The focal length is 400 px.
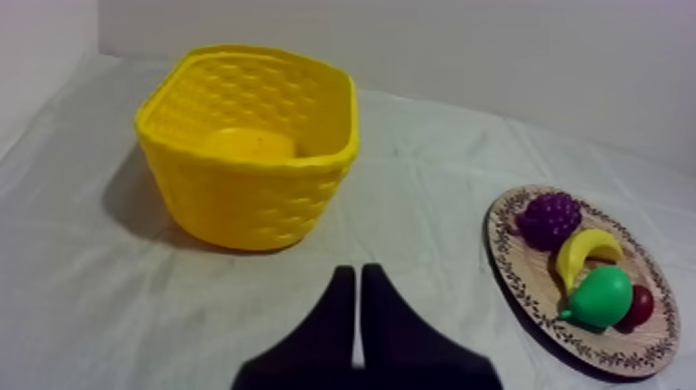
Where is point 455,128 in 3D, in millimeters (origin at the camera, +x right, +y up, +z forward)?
(185, 121, 668)

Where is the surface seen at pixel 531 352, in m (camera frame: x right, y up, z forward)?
(0.178, -0.149, 0.339)

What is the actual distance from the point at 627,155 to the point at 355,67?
28.37 inches

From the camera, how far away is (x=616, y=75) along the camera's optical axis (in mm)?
703

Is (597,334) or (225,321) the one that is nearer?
(225,321)

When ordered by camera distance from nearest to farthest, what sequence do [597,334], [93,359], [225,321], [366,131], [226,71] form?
1. [93,359]
2. [225,321]
3. [597,334]
4. [226,71]
5. [366,131]

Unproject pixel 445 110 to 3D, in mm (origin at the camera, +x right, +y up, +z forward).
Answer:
(181, 162, 716)

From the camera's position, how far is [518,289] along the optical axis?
38.8cm

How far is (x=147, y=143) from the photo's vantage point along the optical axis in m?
0.28

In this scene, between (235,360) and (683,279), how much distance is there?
684mm

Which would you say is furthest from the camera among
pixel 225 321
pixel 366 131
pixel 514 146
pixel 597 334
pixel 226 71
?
pixel 514 146

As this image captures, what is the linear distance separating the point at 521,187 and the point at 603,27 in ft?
1.42

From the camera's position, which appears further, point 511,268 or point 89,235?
point 511,268

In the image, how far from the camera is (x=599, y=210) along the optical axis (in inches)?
22.18

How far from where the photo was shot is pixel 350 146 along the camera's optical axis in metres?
0.32

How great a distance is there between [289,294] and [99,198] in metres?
0.23

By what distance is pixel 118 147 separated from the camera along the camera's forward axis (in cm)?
42.8

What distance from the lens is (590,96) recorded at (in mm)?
737

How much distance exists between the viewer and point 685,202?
2.415 feet

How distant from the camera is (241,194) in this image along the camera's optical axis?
299mm

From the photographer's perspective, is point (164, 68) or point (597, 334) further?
point (164, 68)

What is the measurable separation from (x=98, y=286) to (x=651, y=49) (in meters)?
1.05

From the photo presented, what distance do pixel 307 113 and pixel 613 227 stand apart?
49.7 centimetres
